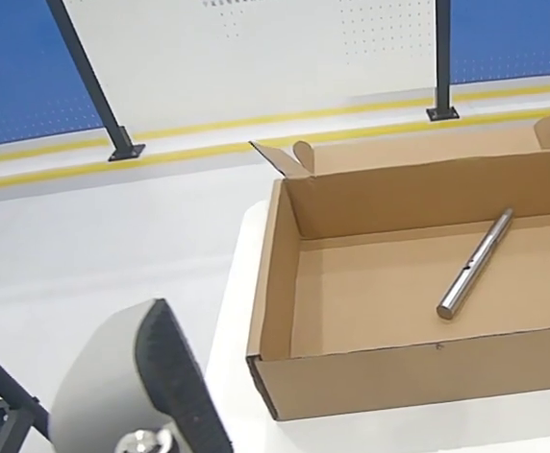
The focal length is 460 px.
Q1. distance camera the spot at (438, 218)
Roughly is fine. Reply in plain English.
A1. 42 cm from the camera.

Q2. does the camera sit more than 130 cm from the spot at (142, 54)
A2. yep

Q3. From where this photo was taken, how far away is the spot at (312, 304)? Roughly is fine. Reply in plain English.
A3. Its depth is about 37 cm.

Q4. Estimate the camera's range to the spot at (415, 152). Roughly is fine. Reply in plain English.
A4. 56 cm.

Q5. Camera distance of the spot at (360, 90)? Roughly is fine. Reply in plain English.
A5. Approximately 180 cm.

